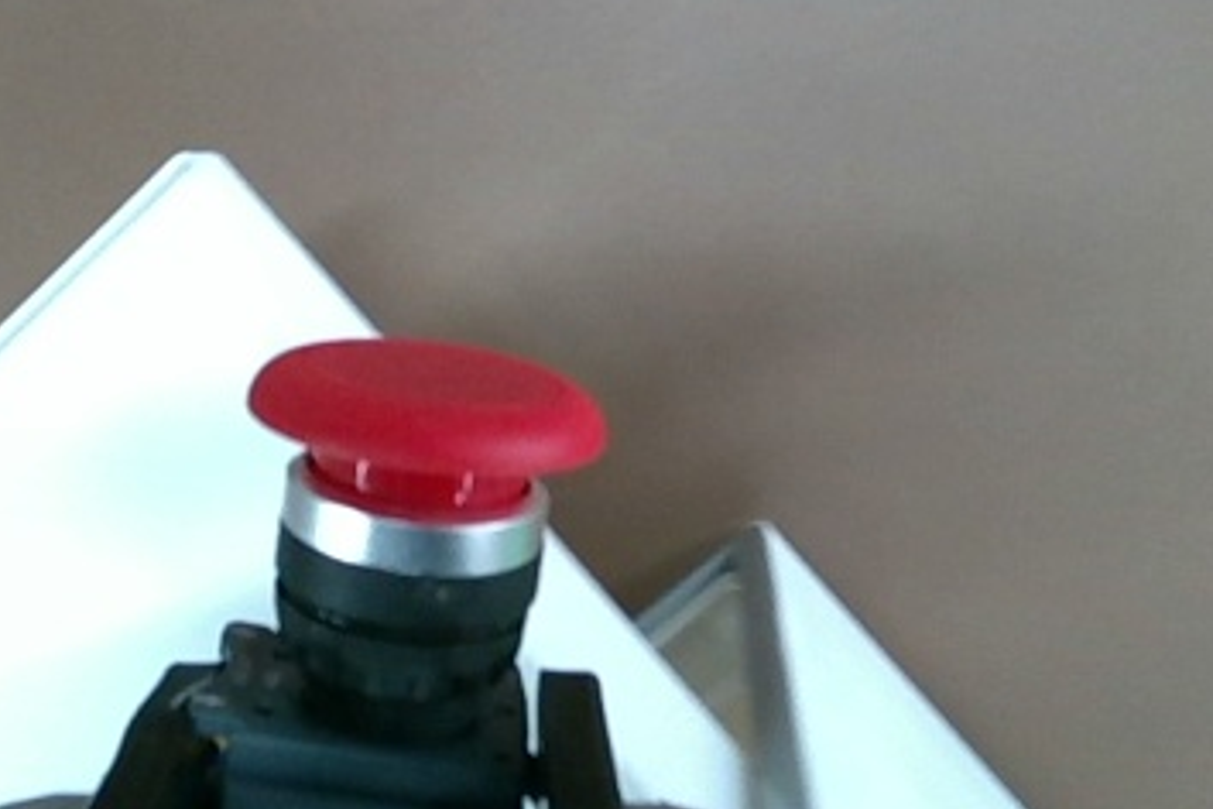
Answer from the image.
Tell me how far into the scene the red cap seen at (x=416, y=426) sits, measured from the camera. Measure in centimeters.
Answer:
14.3cm.
